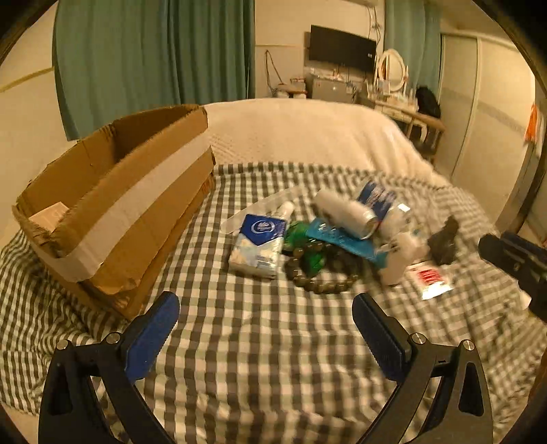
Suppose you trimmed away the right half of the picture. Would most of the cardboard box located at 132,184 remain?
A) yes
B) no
A) yes

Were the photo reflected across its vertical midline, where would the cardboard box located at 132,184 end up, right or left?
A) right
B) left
A) right

